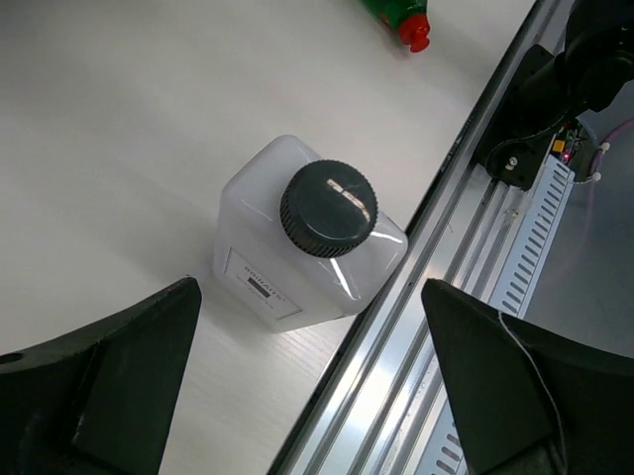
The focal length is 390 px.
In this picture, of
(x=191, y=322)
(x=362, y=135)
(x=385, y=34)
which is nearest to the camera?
(x=191, y=322)

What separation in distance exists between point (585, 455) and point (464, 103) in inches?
16.35

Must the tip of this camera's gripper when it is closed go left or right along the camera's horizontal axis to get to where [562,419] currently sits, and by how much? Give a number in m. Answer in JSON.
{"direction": "right", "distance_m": 0.045}

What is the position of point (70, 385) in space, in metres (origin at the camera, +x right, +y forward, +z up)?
(-0.047, 0.072, -0.027)

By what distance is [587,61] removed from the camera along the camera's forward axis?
0.324 metres

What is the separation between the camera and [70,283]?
0.866 ft

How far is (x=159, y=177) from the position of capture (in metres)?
0.301

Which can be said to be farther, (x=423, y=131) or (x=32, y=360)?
(x=423, y=131)

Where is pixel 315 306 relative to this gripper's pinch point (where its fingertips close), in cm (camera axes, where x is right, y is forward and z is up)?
(0.1, 2.0, -0.9)

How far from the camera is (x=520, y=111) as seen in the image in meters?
0.413

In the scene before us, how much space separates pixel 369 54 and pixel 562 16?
1.029ft

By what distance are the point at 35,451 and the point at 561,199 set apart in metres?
0.482

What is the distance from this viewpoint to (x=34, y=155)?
27.9cm

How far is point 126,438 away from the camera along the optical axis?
0.304ft

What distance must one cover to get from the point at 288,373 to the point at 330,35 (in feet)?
1.072

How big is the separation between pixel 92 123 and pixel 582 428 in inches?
13.53

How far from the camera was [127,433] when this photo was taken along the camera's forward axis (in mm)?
93

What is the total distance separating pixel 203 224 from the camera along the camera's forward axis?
0.989 feet

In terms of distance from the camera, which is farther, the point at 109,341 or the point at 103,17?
the point at 103,17

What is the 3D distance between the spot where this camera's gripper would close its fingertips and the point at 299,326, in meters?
0.077

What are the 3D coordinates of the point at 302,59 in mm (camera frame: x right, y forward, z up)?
(-15, 372, 175)

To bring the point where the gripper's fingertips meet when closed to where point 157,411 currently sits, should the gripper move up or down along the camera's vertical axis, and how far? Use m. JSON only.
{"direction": "down", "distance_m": 0.030}

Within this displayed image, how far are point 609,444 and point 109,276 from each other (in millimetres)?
288

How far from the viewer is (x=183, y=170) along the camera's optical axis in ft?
1.012

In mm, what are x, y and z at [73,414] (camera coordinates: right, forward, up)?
(-47, 73, -33)

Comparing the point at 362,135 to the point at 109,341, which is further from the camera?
the point at 362,135

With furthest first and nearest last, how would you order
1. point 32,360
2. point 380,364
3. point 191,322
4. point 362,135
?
point 362,135
point 380,364
point 191,322
point 32,360
